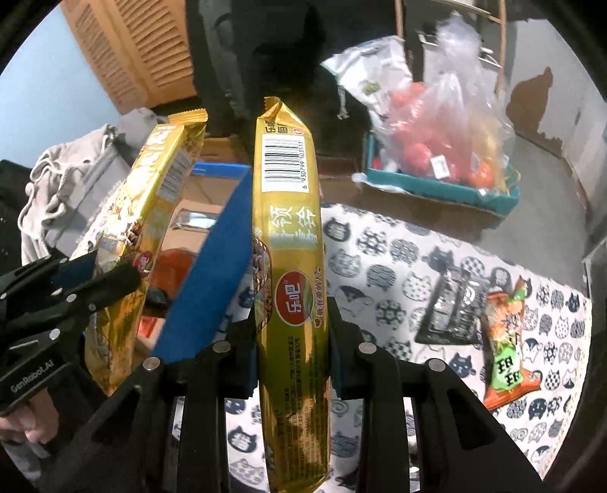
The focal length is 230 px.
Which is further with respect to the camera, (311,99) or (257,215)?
(311,99)

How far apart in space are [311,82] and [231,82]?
0.633ft

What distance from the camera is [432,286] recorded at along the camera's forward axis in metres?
0.27

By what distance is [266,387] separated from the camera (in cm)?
7.9

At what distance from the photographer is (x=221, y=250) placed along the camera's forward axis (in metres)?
0.27

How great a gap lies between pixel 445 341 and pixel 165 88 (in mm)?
1038

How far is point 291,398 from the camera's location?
78 millimetres

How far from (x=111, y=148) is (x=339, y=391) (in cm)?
74.4

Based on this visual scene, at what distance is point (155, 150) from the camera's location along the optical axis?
0.12m

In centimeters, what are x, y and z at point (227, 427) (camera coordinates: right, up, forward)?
(-8.2, -22.5, 21.6)

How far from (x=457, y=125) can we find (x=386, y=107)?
0.542 feet

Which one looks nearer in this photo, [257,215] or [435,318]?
[257,215]

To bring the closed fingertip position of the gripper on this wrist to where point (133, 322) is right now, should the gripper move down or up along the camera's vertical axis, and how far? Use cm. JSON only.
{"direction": "down", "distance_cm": 2.1}

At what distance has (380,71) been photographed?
38.2 cm

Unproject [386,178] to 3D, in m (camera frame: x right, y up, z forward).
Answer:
(0.174, 0.127, 0.403)

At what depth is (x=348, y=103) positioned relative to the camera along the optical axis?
427 mm

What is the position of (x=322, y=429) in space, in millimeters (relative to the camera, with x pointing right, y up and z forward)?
(12, -79, 78)

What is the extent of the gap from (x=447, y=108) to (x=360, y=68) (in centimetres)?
19.6

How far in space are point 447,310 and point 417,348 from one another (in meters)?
0.06

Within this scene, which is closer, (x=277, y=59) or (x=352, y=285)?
(x=352, y=285)

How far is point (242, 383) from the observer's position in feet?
0.21

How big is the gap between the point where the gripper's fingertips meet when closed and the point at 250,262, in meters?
0.22

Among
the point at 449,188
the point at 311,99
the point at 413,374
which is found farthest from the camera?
the point at 311,99

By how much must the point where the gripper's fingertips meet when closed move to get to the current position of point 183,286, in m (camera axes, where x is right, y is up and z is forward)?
(-0.112, -0.004, 0.084)

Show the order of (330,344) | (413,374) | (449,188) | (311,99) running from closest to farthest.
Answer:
(413,374), (330,344), (449,188), (311,99)

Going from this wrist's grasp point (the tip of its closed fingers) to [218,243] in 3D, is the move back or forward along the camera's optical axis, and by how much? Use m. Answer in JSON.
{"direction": "forward", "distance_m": 0.127}

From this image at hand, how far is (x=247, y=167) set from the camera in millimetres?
275
